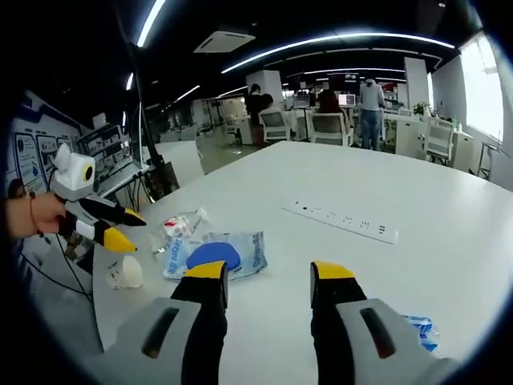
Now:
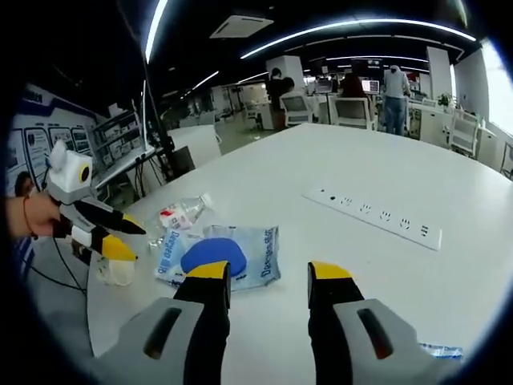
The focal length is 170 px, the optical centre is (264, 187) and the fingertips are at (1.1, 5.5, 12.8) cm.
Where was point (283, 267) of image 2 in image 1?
[269, 260]
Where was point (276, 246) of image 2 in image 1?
[262, 245]
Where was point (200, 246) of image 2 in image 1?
[201, 250]
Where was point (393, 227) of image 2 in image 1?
[355, 228]
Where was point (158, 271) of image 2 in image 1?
[167, 272]
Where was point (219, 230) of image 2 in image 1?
[215, 236]
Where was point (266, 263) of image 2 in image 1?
[256, 258]
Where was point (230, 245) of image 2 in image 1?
[226, 247]
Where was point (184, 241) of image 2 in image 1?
[187, 246]
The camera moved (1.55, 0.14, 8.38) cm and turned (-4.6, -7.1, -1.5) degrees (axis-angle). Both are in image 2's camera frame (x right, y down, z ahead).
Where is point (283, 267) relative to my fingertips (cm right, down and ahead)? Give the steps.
Same point in image 1: (269, 260)
Lens distortion: small
Without the rotation = (269, 260) rotated by (4.6, 7.1, 1.5) degrees = (288, 245)
Disparity in y = 245 - 267 = -22 px
Pixels from centre = 245 - 187 = 58 px
Depth = (focal length * move down - pixels from centre * move ahead) / disparity = (170 * 0.14 - 58 * 8.38) / (-22) = (23.8 - 486.04) / (-22) = -462.24 / (-22) = 21.0 cm
Right of the camera: about 2.6 cm
Down from the camera: about 10.8 cm
Offset = (right, down, depth) - fingertips = (2.6, 10.8, 21.0) - (1.1, 5.5, 12.8) = (1.5, 5.3, 8.2) cm
Between the fingers? no
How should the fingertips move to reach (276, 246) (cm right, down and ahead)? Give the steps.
Same point in image 1: (262, 245)
Lens distortion: small
Without the rotation = (262, 245) rotated by (4.6, 7.1, 1.5) degrees = (282, 231)
Disparity in y = 231 - 246 = -15 px
Pixels from centre = 231 - 187 = 44 px
Depth = (focal length * move down - pixels from centre * move ahead) / disparity = (170 * 0.14 - 44 * 8.38) / (-15) = (23.8 - 368.72) / (-15) = -344.92 / (-15) = 23.0 cm
Right of the camera: about 1.6 cm
Down from the camera: about 8.4 cm
Offset = (right, down, depth) - fingertips = (1.6, 8.4, 23.0) - (1.1, 5.5, 12.8) = (0.5, 2.9, 10.2) cm
Between the fingers? no
